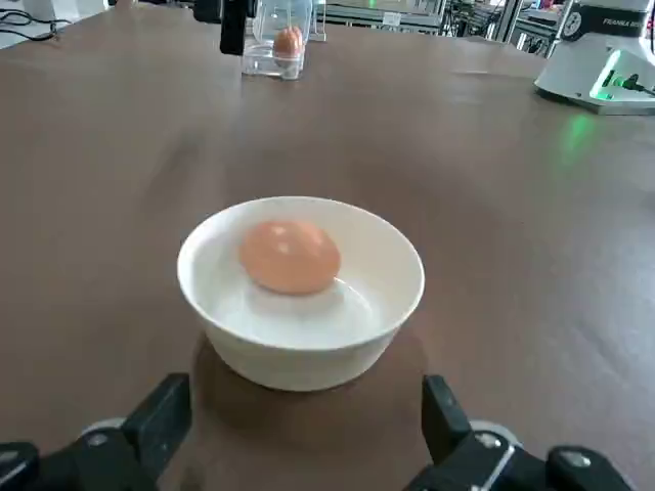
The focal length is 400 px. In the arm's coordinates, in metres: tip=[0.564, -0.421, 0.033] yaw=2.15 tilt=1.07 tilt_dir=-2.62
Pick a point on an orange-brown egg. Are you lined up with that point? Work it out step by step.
Orange-brown egg: pixel (290, 258)
Going straight down, the gripper lands at: (308, 379)
Gap right in the picture ~ -0.013 m
Gap up in the picture ~ 0.070 m
Picture right, in the arm's axes = (cos(yaw), sin(yaw)) = (cos(2.15), sin(2.15)) = (-0.547, 0.837)
Picture up, in the arm's axes = (-sin(yaw), cos(yaw)) = (-0.837, -0.547)
Move = gap right * picture right + gap up * picture up = -0.013 * (-0.547, 0.837) + 0.070 * (-0.837, -0.547) = (-0.051, -0.049) m
Goal = tip + move = (0.564, -0.421) + (-0.051, -0.049) = (0.513, -0.470) m
Length of the move = sqrt((-0.051)**2 + (-0.049)**2) = 0.071 m
Lined up (within 0.02 m)? 0.071 >= 0.02, so no
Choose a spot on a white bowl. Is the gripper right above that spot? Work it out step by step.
White bowl: pixel (262, 329)
Going straight down, the gripper lands at: (308, 379)
Gap right in the picture ~ -0.025 m
Gap up in the picture ~ 0.044 m
Picture right, in the arm's axes = (cos(yaw), sin(yaw)) = (cos(2.15), sin(2.15)) = (-0.547, 0.837)
Picture up, in the arm's axes = (-sin(yaw), cos(yaw)) = (-0.837, -0.547)
Move = gap right * picture right + gap up * picture up = -0.025 * (-0.547, 0.837) + 0.044 * (-0.837, -0.547) = (-0.023, -0.045) m
Goal = tip + move = (0.564, -0.421) + (-0.023, -0.045) = (0.541, -0.466) m
Length of the move = sqrt((-0.023)**2 + (-0.045)**2) = 0.051 m
Lined up (within 0.02 m)? 0.051 >= 0.02, so no
